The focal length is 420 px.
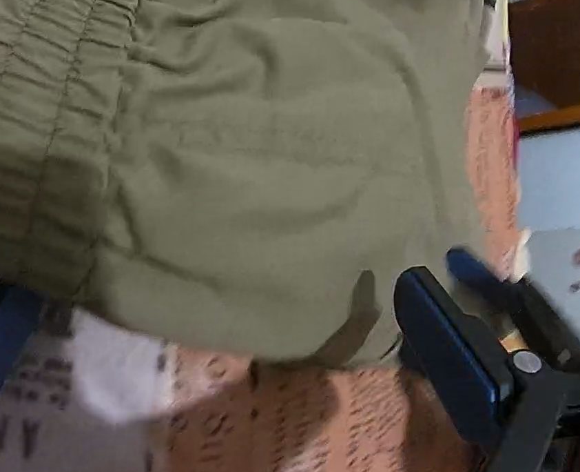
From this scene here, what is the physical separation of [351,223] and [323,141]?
28mm

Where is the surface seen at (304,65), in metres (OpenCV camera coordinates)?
(0.006, -0.057, 0.135)

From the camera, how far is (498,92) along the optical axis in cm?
42.2

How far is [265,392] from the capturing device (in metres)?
0.123

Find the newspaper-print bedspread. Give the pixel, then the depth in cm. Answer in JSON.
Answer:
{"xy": [284, 465], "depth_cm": 12.0}

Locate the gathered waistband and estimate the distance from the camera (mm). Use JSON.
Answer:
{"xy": [50, 37], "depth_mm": 83}

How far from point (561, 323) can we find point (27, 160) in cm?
28.1

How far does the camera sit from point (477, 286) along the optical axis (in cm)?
24.1

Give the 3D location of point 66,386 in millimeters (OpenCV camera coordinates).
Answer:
(-54, 41, 92)

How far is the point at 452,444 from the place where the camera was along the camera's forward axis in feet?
0.638

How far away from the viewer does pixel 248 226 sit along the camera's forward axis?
0.362 feet

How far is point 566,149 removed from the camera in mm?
1222

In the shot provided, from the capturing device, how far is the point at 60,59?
8.4cm

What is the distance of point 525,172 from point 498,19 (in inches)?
44.20

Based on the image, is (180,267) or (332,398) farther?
(332,398)

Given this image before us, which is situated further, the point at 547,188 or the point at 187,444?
the point at 547,188

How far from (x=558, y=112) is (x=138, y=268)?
152.4cm

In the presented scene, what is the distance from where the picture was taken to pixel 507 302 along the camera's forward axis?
0.768 ft
